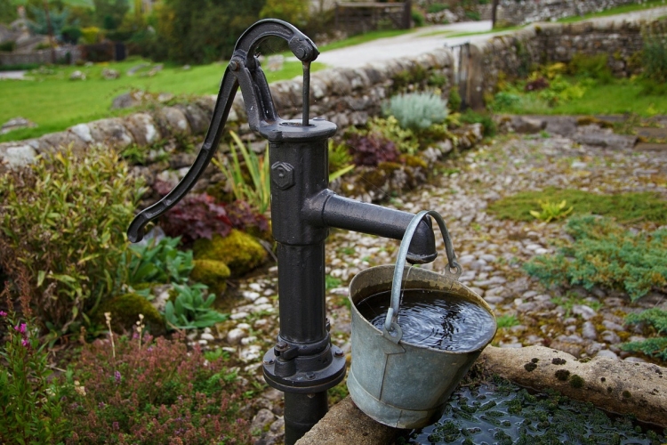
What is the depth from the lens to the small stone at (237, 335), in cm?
385.7
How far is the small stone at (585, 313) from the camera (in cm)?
381.2
